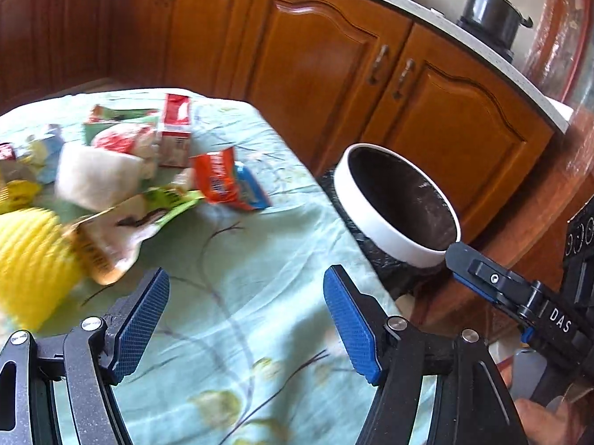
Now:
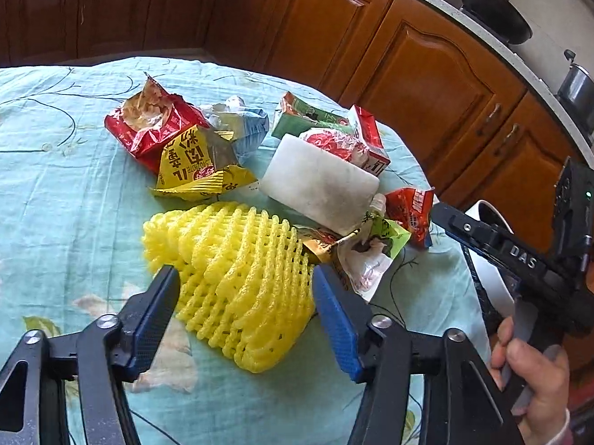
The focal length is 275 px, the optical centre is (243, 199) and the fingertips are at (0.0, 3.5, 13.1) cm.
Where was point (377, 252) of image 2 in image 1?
[149, 223]
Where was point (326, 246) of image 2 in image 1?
[74, 227]
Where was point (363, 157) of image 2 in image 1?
[149, 140]
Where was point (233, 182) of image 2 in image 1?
[18, 194]
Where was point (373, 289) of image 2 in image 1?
[132, 259]
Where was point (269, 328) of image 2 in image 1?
[18, 298]
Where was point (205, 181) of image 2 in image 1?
[1, 198]
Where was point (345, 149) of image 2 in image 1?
[127, 138]
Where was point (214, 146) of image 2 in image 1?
[11, 171]
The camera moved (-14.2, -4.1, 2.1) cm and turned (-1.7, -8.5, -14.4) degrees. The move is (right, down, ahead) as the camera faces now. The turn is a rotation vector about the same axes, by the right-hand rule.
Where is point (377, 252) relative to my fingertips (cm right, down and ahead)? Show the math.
Match in image 1: (149, 223)
Lens distortion: too large to triangulate
Depth ≈ 18.3 cm
Right of the camera ≈ 9.9 cm
Down from the camera ≈ 3.9 cm
From the fingertips = (right, down, depth) − fingertips = (9.9, 3.9, 18.3) − (0.0, 3.5, 13.1) = (9.9, 0.4, 5.2) cm
Between the fingers? no
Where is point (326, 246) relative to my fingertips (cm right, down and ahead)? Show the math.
Match in image 1: (74, 227)
Lens distortion: too large to triangulate
Depth ≈ 15.8 cm
Right of the camera ≈ 5.0 cm
Down from the camera ≈ 2.8 cm
From the fingertips = (right, down, depth) − fingertips = (5.0, 2.8, 15.8) − (0.0, 3.5, 13.1) = (5.0, -0.7, 2.7) cm
Between the fingers? no
